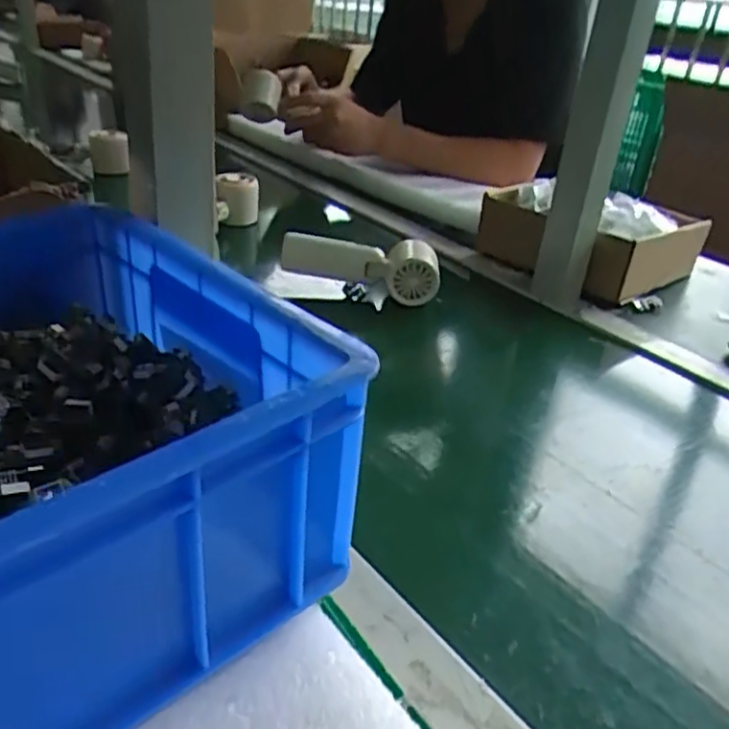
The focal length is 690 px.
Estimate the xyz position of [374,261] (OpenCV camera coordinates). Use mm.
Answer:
(11, -109, 722)

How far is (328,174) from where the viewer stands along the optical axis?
1.213m

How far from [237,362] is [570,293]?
0.495m

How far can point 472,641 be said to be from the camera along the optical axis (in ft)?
1.186

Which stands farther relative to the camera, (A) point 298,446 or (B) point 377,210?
(B) point 377,210

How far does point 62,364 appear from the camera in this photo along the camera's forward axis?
0.351 meters

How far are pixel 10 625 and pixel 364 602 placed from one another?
0.655 ft

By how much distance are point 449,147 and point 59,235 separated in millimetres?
925

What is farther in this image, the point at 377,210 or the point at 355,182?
the point at 355,182

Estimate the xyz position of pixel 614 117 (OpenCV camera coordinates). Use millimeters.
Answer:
(236, -233, 648)

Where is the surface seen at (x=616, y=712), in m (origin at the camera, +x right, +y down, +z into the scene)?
(0.123, 0.170, 0.336)

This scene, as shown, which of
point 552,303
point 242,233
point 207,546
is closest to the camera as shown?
point 207,546

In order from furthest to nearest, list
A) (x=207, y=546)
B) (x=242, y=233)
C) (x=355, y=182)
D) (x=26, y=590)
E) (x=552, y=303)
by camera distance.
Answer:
1. (x=355, y=182)
2. (x=242, y=233)
3. (x=552, y=303)
4. (x=207, y=546)
5. (x=26, y=590)

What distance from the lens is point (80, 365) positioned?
1.156 ft

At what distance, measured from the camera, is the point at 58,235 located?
0.423 m

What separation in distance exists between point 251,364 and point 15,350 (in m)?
0.122

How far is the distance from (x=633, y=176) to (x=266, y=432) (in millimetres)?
2644

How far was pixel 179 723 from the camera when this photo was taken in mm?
274

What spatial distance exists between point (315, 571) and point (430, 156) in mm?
1008

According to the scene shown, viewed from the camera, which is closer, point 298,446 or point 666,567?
point 298,446

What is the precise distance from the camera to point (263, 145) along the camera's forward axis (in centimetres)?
120.1

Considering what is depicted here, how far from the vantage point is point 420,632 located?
0.358 metres

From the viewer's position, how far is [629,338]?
2.417ft
